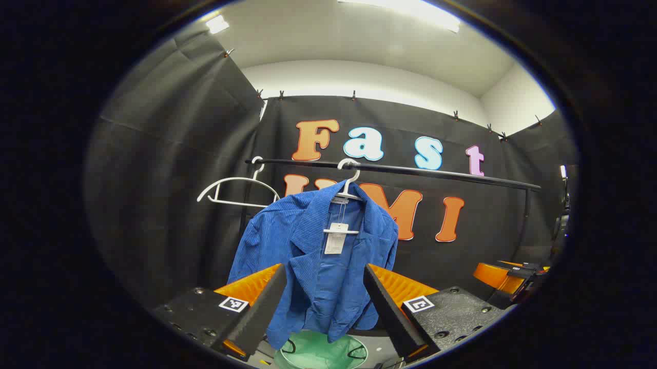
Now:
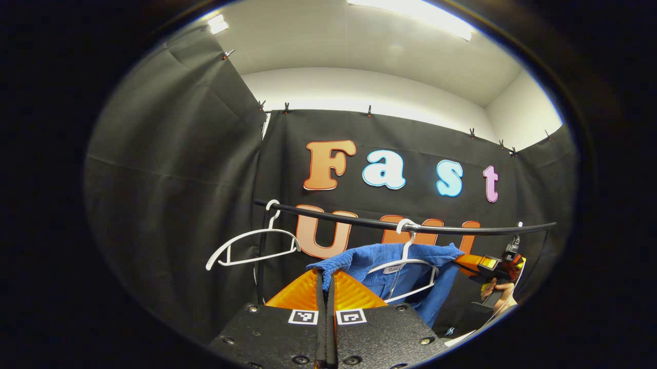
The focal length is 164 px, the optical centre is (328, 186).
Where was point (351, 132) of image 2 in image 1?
[336, 113]
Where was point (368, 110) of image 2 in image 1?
[353, 95]
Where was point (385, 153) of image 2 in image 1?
[365, 130]
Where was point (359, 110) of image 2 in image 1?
[344, 95]
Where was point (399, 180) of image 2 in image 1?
[377, 152]
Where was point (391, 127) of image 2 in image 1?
[373, 108]
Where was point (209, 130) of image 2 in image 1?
[214, 112]
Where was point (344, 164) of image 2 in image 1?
[328, 139]
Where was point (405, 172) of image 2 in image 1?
[383, 146]
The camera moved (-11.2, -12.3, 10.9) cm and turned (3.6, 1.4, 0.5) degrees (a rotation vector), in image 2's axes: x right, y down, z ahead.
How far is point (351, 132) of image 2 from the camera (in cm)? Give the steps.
Same point in image 1: (336, 113)
Lens distortion: too large to triangulate
Estimated depth ≈ 89.3 cm
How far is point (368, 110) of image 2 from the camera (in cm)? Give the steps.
Same point in image 1: (353, 95)
Lens distortion: too large to triangulate
Estimated depth ≈ 93.6 cm
